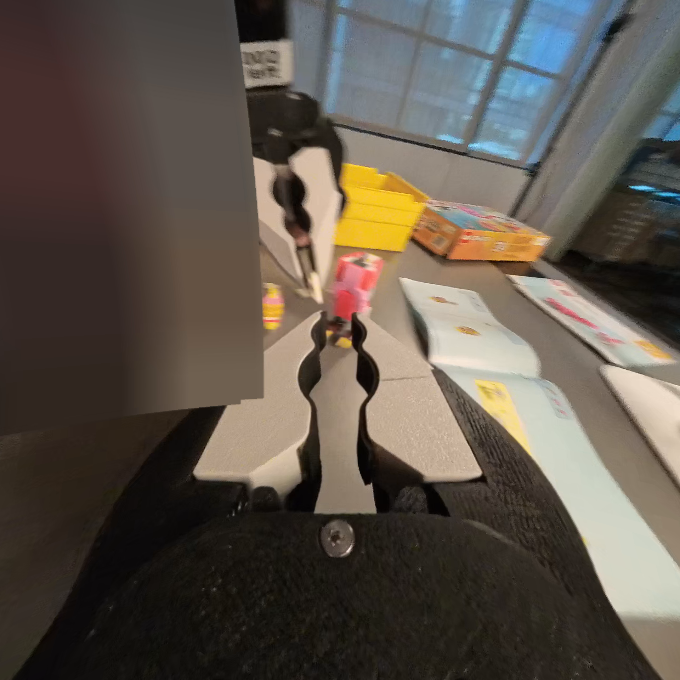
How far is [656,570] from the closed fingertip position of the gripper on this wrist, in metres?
0.261

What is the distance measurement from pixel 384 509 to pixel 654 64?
12.716ft

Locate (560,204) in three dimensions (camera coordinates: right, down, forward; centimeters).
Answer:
(222.1, -136.4, 287.9)

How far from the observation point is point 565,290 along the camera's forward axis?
0.537 meters

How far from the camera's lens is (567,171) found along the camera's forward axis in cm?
280.8

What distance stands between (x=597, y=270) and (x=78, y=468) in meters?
4.327

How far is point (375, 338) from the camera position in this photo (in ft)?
0.366

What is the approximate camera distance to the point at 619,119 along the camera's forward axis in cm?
246.3

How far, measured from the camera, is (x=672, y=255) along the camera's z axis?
3067mm

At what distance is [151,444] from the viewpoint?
0.612 feet

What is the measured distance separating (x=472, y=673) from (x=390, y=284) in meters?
0.419

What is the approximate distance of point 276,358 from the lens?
0.101 metres

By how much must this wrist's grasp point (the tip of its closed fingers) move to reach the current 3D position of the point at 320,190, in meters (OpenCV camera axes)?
(-0.012, -0.081, 0.026)

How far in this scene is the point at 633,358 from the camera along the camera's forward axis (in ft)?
1.275

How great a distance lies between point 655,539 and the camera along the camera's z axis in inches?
7.83

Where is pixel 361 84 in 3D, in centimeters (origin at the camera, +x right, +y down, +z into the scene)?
(18.4, -219.3, 245.2)

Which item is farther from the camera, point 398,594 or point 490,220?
point 490,220

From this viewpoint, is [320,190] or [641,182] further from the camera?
[641,182]

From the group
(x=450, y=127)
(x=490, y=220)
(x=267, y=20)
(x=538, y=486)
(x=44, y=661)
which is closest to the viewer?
(x=44, y=661)

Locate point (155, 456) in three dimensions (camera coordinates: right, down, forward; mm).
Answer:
(-44, 28, 68)

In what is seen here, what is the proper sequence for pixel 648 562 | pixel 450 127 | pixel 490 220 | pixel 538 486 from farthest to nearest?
pixel 450 127
pixel 490 220
pixel 648 562
pixel 538 486

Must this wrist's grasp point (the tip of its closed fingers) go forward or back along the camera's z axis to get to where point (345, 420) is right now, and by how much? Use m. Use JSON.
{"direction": "forward", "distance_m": 0.075}

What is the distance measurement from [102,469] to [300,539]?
0.185m

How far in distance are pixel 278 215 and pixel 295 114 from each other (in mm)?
88

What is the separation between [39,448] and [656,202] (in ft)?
14.363

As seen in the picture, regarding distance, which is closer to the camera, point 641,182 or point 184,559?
point 184,559

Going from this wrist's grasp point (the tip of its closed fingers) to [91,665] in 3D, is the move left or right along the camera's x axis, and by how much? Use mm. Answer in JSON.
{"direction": "left", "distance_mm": 33}
